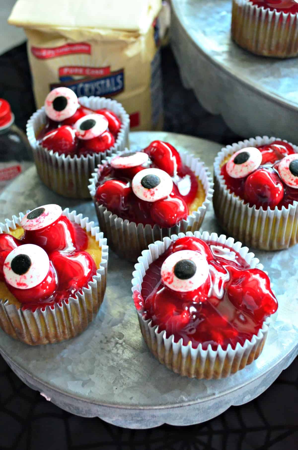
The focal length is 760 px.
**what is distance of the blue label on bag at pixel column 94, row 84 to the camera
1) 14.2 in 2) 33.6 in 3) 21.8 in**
3)

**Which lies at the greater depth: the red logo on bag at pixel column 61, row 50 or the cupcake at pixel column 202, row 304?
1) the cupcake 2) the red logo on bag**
2)

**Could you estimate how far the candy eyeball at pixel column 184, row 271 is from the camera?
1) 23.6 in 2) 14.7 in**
2)

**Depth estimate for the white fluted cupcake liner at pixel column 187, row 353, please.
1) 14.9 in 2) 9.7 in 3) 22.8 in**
1)

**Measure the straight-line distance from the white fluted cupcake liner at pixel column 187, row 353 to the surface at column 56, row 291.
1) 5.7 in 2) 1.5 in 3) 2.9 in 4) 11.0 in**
3)

